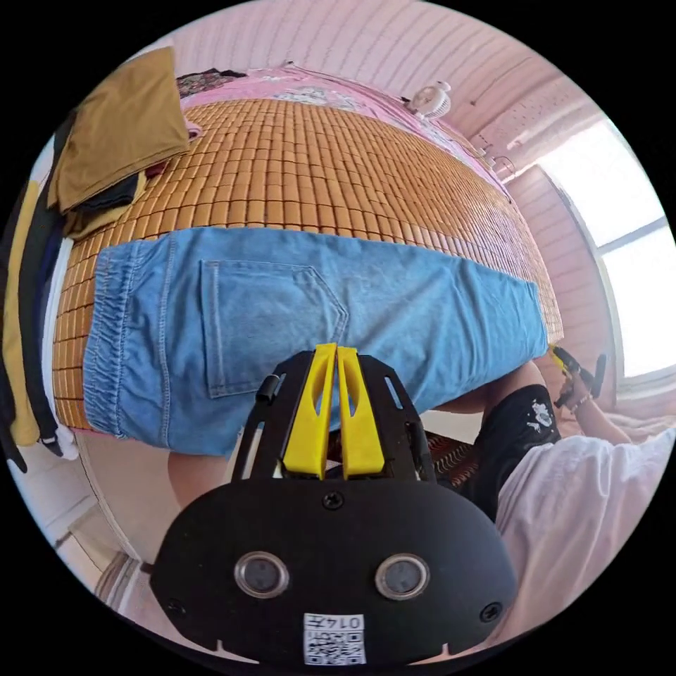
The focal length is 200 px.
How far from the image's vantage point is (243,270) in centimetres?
16.0

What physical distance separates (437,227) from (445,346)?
226mm

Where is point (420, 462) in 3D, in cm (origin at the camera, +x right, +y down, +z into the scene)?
(2.8, 4.3, 6.1)

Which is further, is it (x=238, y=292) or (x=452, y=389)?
(x=452, y=389)

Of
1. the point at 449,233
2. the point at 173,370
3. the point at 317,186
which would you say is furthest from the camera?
the point at 449,233

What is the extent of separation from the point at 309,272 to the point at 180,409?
0.17 metres

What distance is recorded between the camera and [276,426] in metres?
0.07

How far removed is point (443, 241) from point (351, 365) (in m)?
0.32

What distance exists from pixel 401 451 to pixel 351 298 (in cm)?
15.8

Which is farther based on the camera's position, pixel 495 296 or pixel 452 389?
pixel 495 296

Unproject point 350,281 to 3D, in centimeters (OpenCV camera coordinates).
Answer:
(0.9, -6.6, 20.0)

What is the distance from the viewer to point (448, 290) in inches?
10.31

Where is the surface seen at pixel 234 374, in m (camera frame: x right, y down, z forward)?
(-0.087, 0.024, 0.147)

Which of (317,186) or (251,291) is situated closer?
(251,291)

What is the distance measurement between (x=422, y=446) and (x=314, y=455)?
0.04m

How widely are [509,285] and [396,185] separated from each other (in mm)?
340

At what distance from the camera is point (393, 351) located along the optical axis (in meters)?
0.20

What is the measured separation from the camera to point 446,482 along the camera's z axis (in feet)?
0.82

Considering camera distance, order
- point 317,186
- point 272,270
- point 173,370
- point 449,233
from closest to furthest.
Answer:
point 173,370 → point 272,270 → point 317,186 → point 449,233

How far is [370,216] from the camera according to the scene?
0.792 ft

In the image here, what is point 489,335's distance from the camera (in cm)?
28.3

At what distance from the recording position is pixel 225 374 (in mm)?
144

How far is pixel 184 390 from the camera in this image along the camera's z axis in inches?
5.06
